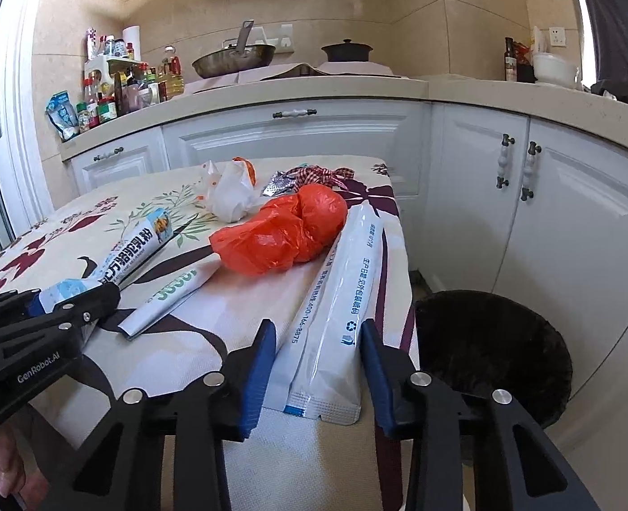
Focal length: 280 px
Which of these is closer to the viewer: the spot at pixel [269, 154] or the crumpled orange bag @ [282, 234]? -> crumpled orange bag @ [282, 234]
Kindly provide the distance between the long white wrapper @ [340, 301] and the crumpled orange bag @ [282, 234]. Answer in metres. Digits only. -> 0.058
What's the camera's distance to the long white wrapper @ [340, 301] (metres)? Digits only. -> 0.129
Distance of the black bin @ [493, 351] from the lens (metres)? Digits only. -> 0.379
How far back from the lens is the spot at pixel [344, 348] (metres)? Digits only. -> 0.113
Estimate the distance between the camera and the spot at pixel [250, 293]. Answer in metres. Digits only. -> 0.164
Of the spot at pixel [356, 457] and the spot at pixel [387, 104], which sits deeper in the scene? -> spot at pixel [387, 104]
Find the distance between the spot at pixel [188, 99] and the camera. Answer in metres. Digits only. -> 0.611
